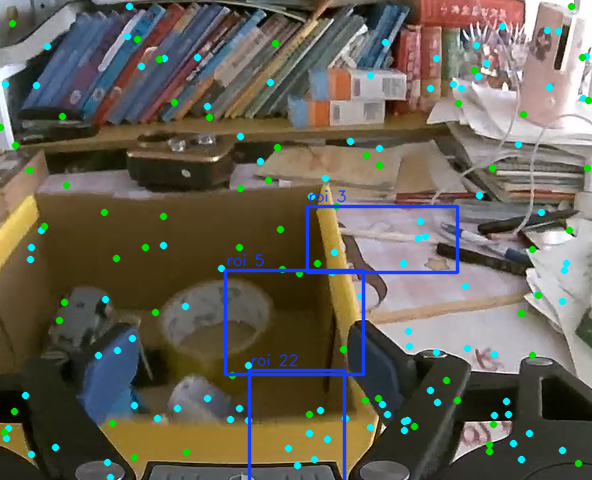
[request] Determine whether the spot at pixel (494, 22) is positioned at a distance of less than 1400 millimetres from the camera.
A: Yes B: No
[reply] A: Yes
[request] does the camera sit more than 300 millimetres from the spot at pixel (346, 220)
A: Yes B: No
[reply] A: Yes
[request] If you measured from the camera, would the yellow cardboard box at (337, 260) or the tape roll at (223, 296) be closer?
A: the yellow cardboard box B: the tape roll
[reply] A: the yellow cardboard box
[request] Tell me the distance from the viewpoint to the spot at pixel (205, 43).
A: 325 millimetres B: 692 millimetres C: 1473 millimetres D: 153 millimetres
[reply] B: 692 millimetres
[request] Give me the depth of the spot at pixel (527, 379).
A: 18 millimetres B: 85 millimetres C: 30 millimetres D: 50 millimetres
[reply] B: 85 millimetres
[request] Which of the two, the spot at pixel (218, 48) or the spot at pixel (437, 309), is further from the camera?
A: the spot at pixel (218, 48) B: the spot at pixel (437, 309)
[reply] A: the spot at pixel (218, 48)
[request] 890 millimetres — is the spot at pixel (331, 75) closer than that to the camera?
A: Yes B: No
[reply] A: Yes
